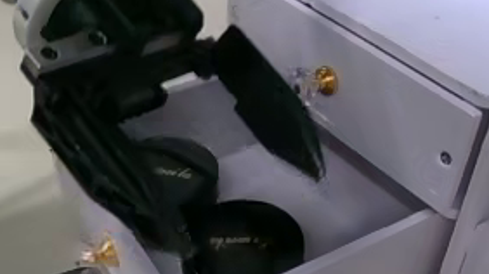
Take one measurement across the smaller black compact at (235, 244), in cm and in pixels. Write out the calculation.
Actual size ≈ 5.0 cm
Endpoints: (185, 267), (291, 220)
Apparent size = sqrt((291 - 185)^2 + (267 - 220)^2) = 116 px
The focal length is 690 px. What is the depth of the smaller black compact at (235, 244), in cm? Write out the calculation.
Distance from the camera = focal length * actual size / apparent size = 690 * 5.0 / 116 = 29.7 cm
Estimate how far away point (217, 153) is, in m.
0.376
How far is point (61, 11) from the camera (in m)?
0.251
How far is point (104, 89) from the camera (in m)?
0.266
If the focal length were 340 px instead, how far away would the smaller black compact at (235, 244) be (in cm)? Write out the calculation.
Distance from the camera = focal length * actual size / apparent size = 340 * 5.0 / 116 = 14.7 cm
